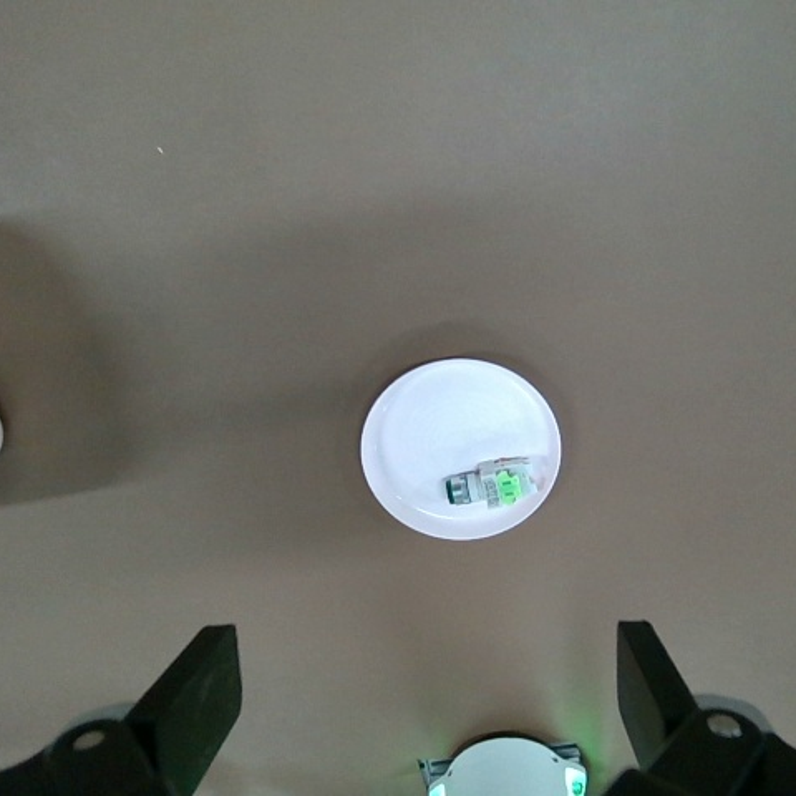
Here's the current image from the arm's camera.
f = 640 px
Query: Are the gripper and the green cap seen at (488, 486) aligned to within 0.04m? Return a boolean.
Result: False
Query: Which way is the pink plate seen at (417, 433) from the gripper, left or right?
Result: Left, that's it.
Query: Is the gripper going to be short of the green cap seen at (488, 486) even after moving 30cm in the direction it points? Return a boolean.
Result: True
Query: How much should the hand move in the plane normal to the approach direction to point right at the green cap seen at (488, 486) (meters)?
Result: The gripper should go 0.031m right and 0.070m down.
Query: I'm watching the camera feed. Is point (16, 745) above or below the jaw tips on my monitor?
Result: Point (16, 745) appears below the jaw tips in the image.
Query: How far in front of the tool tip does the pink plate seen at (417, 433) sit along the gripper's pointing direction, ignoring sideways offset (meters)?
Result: Approx. 0.435m.
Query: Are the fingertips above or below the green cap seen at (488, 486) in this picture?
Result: The fingertips appear below the green cap seen at (488, 486) in the picture.
